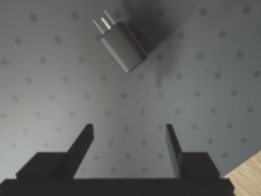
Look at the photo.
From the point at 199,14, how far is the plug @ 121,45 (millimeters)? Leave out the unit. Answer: 88
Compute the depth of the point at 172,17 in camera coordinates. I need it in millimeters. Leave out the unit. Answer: 160
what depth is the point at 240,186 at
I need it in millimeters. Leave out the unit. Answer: 1042
